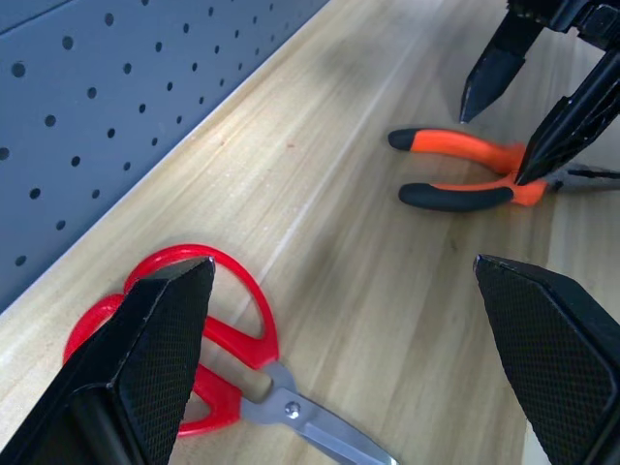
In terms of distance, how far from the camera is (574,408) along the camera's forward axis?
65mm

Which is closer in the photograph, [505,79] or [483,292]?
[483,292]

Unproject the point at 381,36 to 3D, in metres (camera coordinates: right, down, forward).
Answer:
(0.063, -0.175, 0.334)

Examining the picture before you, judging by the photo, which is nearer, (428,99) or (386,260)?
(386,260)

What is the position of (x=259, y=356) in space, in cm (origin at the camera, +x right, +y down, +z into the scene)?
(-2.2, 5.4, 16.9)

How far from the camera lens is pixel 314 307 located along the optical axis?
18.5 cm

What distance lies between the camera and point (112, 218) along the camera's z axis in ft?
0.670

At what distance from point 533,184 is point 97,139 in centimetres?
24.7

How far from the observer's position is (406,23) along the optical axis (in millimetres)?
351

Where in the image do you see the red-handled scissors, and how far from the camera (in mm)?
[219,395], 156 mm

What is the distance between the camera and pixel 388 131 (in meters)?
0.261

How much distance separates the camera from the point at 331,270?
197mm

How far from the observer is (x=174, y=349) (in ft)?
0.247

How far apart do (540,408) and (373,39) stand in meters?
0.329

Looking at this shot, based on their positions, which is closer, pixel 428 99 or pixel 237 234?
pixel 237 234

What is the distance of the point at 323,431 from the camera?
0.153 metres

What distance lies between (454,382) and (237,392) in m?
0.094

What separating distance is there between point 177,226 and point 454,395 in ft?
0.521
